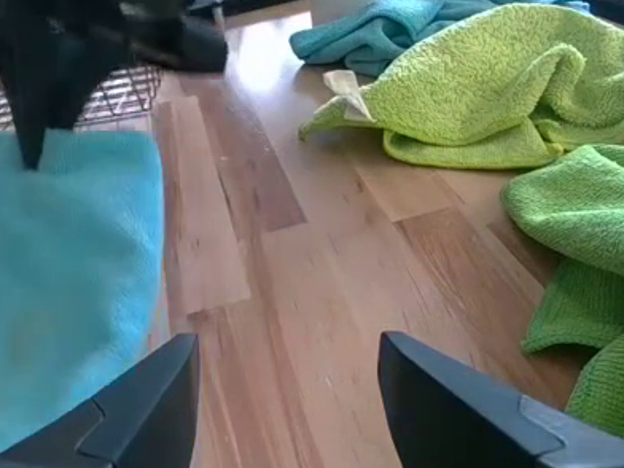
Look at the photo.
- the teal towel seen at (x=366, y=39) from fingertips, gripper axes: 3.5 in right / 3.2 in up / 14.5 in forward.
